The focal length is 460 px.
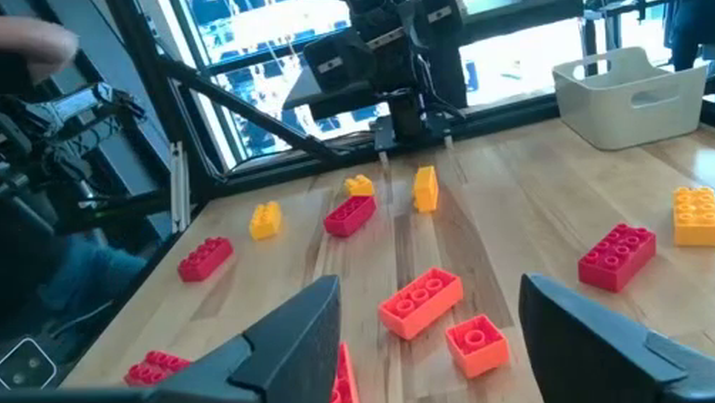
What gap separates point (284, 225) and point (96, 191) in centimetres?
46.0

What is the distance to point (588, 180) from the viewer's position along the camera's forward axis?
49.8cm

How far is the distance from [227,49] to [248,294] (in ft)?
11.649

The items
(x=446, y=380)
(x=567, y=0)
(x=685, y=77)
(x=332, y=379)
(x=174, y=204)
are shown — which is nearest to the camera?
(x=332, y=379)

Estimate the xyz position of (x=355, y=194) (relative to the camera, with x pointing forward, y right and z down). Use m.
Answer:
(0.622, -0.002, -0.009)

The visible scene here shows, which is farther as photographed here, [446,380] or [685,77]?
[685,77]

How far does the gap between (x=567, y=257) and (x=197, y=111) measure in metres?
0.596

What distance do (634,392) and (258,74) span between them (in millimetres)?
3868

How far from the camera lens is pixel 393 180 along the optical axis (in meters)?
0.658

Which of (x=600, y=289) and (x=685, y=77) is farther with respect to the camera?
(x=685, y=77)

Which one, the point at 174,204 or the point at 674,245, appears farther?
the point at 174,204

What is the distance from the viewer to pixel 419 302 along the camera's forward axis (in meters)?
0.355

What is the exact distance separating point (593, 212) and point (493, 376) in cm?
22.6

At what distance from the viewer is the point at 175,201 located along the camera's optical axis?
2.411 feet

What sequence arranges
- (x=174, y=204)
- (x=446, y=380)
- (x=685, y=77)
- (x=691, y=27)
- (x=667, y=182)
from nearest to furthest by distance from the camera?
(x=446, y=380) → (x=667, y=182) → (x=685, y=77) → (x=174, y=204) → (x=691, y=27)

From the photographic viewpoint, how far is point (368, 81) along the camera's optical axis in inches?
23.18

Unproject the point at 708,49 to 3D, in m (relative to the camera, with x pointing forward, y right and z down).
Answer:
(2.576, 2.067, -0.900)

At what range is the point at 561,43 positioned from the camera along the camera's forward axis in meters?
2.940

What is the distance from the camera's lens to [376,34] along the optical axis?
1.778 ft

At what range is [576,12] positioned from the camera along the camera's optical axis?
1027mm

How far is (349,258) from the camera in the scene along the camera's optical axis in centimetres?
48.9

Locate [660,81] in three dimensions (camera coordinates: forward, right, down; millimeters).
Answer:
(507, 348, -138)

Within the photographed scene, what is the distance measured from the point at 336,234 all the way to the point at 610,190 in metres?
0.304
